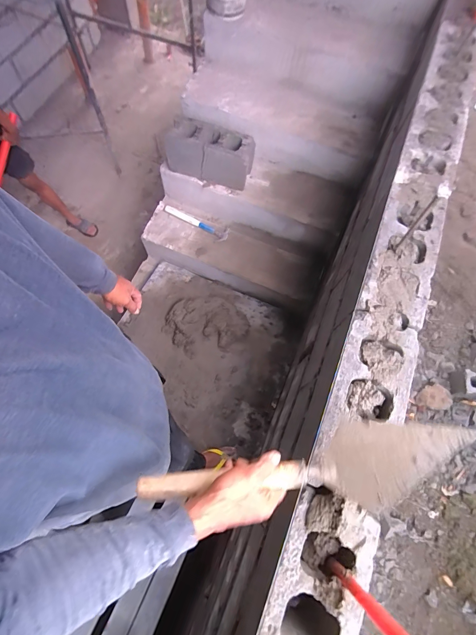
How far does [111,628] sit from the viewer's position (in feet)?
3.61

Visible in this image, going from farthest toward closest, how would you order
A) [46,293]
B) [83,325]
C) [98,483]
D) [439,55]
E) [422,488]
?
[422,488]
[439,55]
[98,483]
[83,325]
[46,293]

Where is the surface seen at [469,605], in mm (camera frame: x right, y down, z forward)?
(1423, 1772, 1893)

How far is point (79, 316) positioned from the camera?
363mm

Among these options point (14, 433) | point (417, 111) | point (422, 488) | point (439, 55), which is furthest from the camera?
point (422, 488)

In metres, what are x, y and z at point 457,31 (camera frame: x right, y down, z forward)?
(0.834, -1.087, 1.232)

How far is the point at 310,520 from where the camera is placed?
559 mm

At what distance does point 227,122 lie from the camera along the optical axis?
1677 mm

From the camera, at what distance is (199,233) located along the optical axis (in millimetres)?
1830

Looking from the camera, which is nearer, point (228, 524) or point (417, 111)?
point (228, 524)

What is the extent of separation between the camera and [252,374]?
162.0cm

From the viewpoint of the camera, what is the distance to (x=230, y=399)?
1.53 meters

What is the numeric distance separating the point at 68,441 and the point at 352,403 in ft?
1.81

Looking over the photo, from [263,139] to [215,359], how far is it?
1.20 metres

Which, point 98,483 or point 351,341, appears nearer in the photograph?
point 98,483

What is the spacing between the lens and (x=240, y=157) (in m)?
1.51

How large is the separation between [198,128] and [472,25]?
1.16 meters

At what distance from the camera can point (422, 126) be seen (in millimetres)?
989

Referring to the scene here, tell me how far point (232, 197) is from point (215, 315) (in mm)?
646

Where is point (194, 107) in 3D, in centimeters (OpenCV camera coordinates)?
(-23.2, -110.7, 168.1)

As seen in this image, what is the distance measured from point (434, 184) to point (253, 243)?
1.01 metres

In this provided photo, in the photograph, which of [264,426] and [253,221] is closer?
[264,426]

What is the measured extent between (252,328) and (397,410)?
1.13 m
